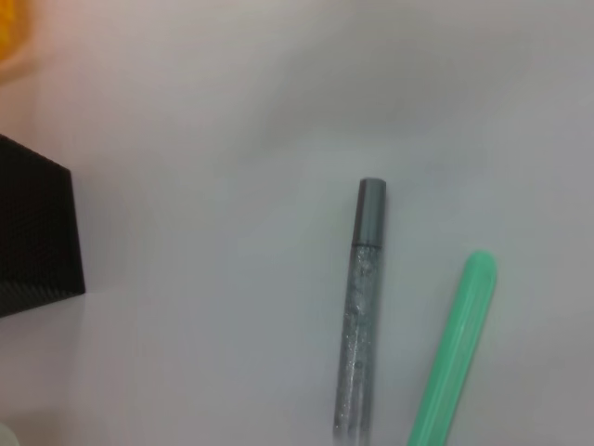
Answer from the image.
- point [162, 203] vs the grey stick near [362, 307] closest: The grey stick near [362, 307].
- point [438, 424] depth (from camera): 9 in.
- the pen holder near [33, 233] camera range: 10 in.
